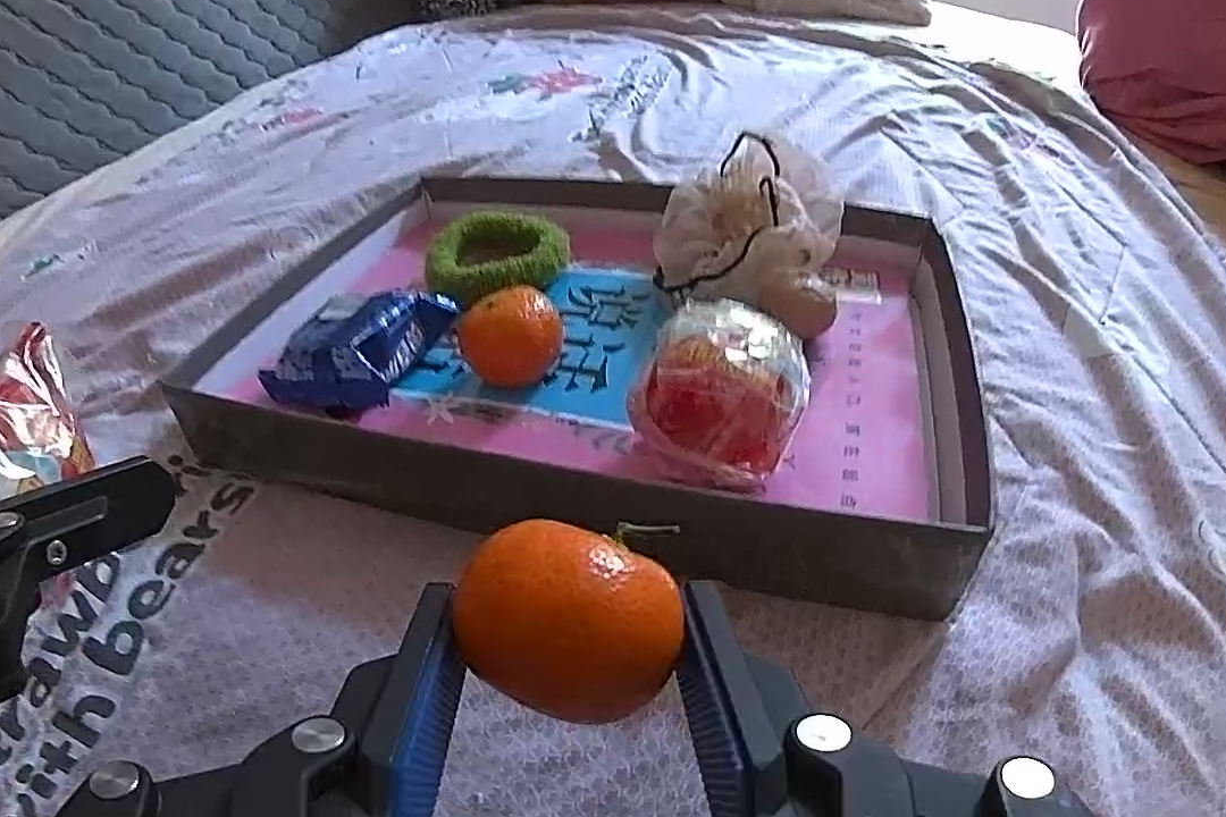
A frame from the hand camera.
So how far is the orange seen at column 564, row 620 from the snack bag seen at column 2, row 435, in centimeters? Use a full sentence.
The straight-line distance between the orange seen at column 564, row 620 and the snack bag seen at column 2, row 435 is 12.6 centimeters.

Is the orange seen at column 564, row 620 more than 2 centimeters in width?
yes

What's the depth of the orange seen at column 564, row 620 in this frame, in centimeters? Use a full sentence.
The distance from the camera to the orange seen at column 564, row 620 is 9.9 centimeters.

